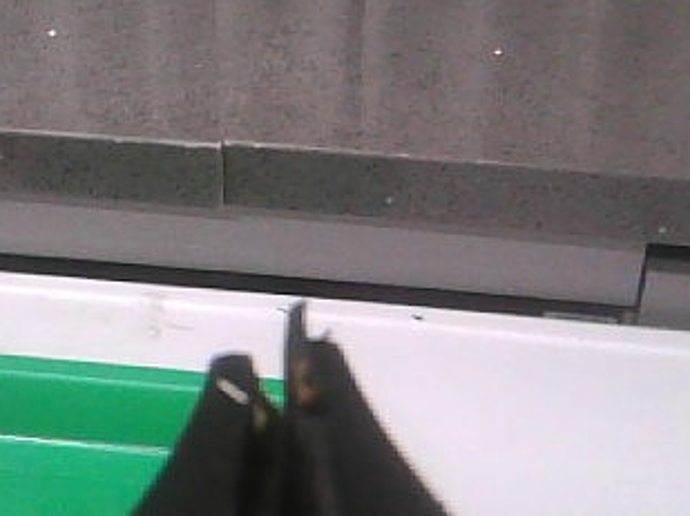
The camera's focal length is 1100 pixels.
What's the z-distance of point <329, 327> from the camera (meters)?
0.601 meters

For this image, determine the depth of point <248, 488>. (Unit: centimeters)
8.8 centimeters

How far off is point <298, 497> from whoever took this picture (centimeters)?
9.4 centimeters

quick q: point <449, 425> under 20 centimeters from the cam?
No

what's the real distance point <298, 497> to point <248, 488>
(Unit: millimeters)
7 millimeters

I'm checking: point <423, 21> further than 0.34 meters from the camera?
Yes

